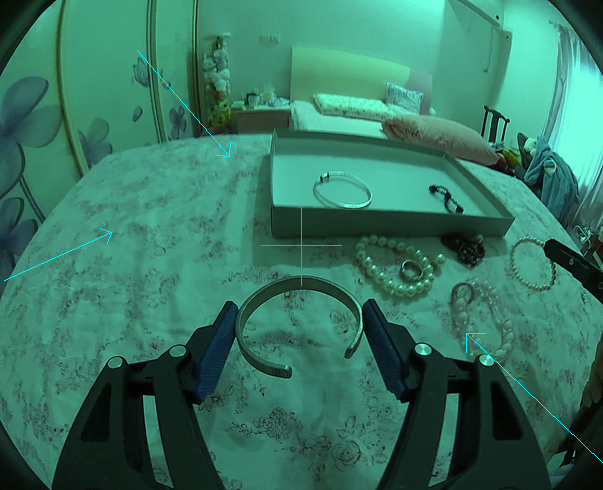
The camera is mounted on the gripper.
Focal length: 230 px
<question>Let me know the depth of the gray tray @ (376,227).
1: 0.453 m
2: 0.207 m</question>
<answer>2</answer>
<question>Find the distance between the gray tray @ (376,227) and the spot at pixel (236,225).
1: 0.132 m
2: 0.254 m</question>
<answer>1</answer>
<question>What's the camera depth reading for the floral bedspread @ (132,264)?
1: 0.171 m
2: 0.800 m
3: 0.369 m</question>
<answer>1</answer>
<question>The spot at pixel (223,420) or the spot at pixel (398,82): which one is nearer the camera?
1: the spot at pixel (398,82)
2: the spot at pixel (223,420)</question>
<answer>2</answer>
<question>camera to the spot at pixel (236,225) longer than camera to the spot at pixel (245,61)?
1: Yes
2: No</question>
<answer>2</answer>
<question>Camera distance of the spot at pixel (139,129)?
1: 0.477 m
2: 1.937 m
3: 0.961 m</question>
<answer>3</answer>
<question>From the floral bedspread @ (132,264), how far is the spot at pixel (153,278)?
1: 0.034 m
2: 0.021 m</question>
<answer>1</answer>
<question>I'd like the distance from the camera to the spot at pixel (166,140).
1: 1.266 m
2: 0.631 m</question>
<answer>1</answer>
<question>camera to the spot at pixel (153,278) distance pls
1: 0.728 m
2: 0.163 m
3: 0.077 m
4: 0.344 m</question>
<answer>2</answer>
